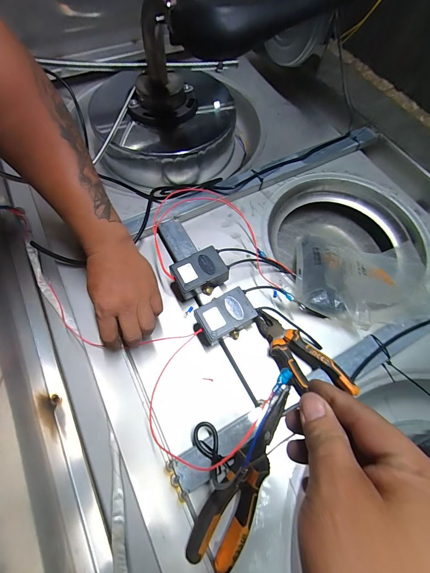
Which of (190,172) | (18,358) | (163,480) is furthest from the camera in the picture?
(190,172)

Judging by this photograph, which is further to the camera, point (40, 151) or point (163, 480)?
point (163, 480)

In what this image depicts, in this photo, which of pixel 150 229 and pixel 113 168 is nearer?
pixel 150 229

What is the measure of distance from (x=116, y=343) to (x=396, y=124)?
3.223 ft

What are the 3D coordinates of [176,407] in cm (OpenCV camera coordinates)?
(-5.6, 17.6, 38.5)

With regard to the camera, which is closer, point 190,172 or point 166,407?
point 166,407

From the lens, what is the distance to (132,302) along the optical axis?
32.6cm

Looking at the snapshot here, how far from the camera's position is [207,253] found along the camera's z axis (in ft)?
1.38

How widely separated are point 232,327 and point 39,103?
13.02 inches

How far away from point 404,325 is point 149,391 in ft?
1.31

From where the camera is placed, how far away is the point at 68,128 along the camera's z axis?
28.6 cm

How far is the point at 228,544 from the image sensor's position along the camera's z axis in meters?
0.30

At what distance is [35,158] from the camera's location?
0.910 ft

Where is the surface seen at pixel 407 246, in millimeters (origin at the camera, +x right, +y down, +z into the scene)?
(389, -80, 534)

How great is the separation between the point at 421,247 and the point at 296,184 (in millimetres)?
272

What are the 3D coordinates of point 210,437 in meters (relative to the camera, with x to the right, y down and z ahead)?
(-0.006, 0.199, 0.347)

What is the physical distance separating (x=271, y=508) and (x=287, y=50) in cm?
88.0

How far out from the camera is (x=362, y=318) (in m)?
0.39

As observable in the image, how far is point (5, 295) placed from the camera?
39.6 cm

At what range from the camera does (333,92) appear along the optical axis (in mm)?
769

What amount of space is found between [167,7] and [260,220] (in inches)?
12.93

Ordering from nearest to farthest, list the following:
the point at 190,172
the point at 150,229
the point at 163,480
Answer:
the point at 163,480
the point at 150,229
the point at 190,172

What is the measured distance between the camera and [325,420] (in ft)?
0.52
